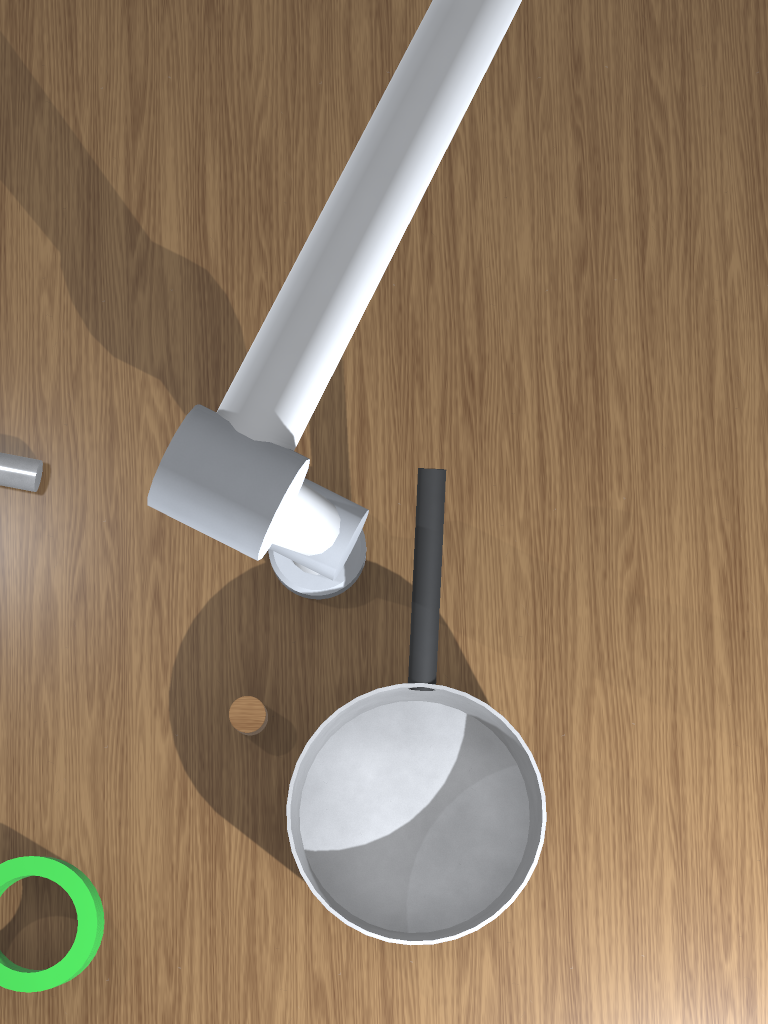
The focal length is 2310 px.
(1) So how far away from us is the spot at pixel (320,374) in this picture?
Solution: approx. 1.25 meters
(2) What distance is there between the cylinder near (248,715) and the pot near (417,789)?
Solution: approx. 0.15 meters
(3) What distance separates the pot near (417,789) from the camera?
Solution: approx. 1.89 meters
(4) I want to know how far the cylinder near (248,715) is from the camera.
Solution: approx. 1.86 meters
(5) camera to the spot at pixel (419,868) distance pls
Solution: approx. 1.88 meters
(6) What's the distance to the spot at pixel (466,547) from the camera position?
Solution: approx. 1.92 meters
